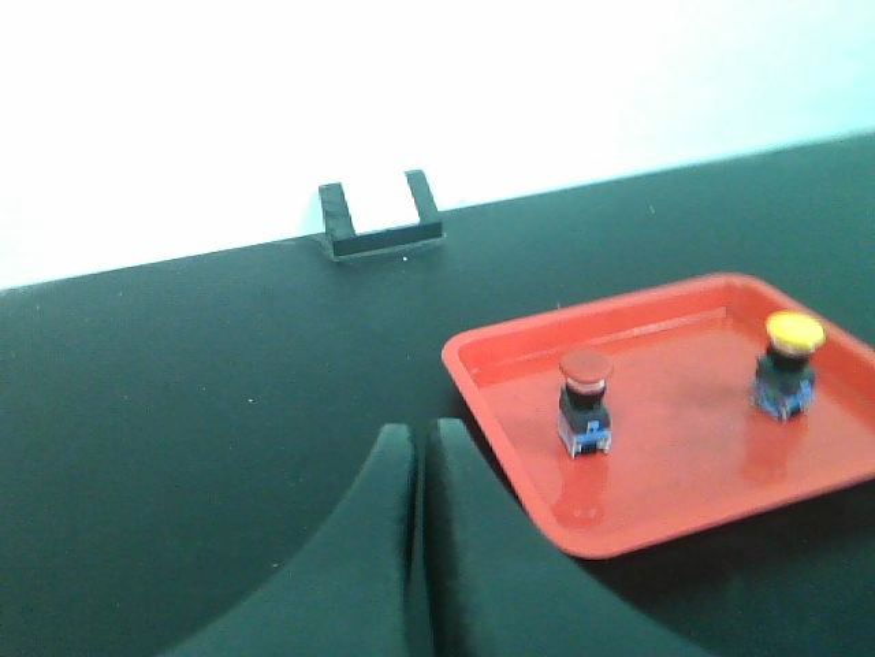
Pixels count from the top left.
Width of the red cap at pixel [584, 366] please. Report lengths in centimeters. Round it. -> Maybe 4 cm.
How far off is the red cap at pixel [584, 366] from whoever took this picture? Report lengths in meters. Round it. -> Its depth is about 0.49 m.
